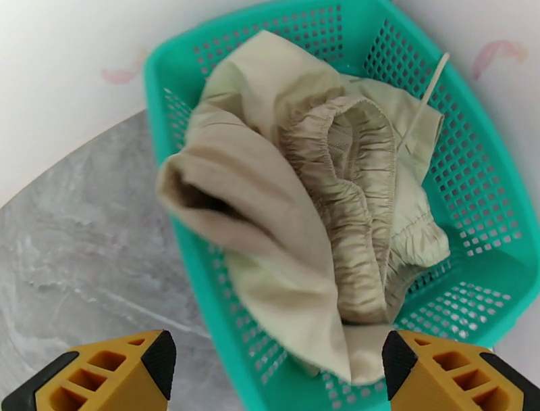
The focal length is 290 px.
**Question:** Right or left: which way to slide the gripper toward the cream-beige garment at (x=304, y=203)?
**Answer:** Right.

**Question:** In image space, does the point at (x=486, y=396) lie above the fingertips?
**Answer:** No.

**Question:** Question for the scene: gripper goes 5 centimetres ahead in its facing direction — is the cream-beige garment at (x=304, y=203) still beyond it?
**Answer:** yes

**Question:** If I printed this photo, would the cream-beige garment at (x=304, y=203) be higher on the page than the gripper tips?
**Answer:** Yes.

